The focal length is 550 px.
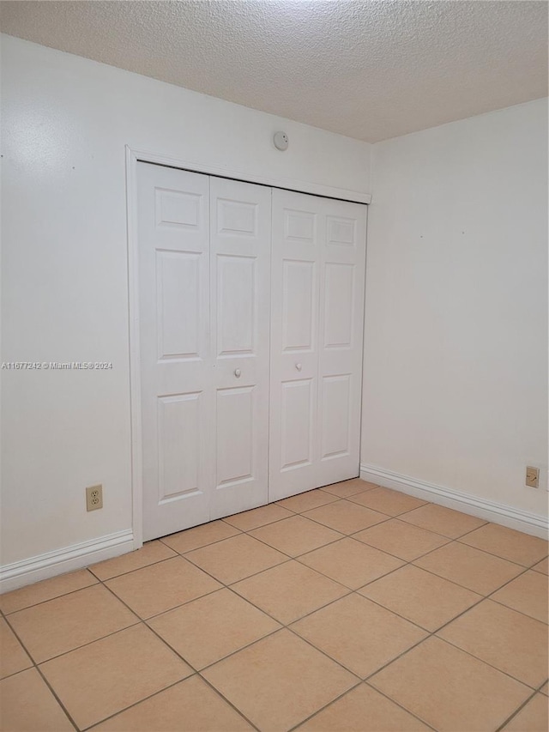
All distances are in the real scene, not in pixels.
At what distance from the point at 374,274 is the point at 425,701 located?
2.68 metres

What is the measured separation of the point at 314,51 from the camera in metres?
2.37

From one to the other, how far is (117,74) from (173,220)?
711mm

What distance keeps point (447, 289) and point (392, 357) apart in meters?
0.61

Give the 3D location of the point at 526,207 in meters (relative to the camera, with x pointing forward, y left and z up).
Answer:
(2.97, -1.37, 0.86)

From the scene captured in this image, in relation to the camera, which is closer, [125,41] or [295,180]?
[125,41]

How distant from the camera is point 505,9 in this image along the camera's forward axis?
6.68 feet

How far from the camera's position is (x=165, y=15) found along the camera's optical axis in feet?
6.84

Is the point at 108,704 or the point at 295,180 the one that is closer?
the point at 108,704

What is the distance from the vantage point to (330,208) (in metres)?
3.59

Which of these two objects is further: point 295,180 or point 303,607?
point 295,180

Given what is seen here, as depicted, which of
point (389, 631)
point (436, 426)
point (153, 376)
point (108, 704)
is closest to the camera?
point (108, 704)

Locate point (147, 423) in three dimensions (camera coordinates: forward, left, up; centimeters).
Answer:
(287, 66, -30)

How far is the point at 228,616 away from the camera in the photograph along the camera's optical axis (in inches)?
88.2

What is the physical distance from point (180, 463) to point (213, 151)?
171cm

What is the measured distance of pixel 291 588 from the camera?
2.46m

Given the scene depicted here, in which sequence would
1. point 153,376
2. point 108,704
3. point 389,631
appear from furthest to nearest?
point 153,376 → point 389,631 → point 108,704

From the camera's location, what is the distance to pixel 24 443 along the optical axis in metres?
2.42

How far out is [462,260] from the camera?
3281 mm

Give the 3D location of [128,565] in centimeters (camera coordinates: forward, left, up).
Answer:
(266, 71, -97)

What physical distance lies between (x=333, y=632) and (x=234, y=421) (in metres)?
1.39

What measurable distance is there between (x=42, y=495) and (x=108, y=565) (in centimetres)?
49

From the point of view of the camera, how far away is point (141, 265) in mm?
2762
